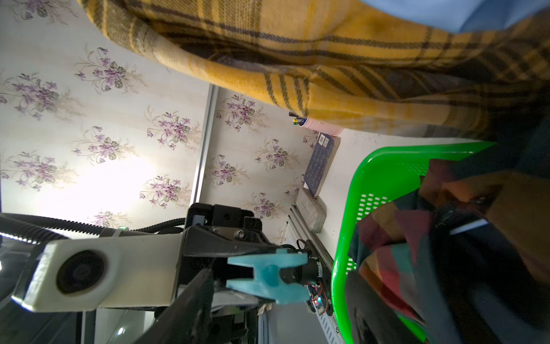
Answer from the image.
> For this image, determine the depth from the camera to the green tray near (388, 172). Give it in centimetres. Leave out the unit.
30.6
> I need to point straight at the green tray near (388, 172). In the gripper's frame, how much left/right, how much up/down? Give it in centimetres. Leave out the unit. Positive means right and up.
(17.4, -5.1)
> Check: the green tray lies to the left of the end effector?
No.
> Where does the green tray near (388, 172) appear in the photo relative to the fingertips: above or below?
Above.
